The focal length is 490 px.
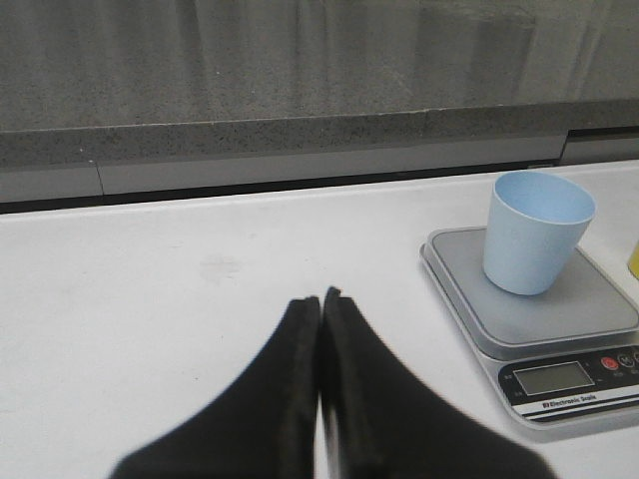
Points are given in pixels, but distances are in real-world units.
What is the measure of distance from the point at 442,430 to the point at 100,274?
45.8cm

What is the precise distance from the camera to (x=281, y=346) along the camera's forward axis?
8.9 centimetres

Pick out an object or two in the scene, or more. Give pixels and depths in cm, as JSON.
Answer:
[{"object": "scale", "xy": [559, 329], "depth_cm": 38.0}]

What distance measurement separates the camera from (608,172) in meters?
0.661

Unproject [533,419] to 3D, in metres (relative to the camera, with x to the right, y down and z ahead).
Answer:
(0.144, 0.135, 0.335)

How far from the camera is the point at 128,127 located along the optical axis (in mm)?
504

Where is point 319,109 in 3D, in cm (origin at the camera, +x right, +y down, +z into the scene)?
(0.0, -12.4, 55.3)

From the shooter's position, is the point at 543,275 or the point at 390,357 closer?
the point at 390,357

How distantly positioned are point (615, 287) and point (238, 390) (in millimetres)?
436

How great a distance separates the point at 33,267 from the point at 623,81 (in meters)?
0.753

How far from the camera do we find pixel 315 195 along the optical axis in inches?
23.01

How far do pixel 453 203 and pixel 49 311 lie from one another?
0.431 meters

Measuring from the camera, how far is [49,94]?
558 millimetres

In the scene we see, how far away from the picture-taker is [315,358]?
9.3 centimetres

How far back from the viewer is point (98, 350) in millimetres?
390

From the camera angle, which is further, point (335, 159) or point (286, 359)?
point (335, 159)

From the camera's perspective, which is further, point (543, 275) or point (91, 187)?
point (91, 187)

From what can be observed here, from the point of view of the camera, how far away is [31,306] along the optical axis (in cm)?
42.6
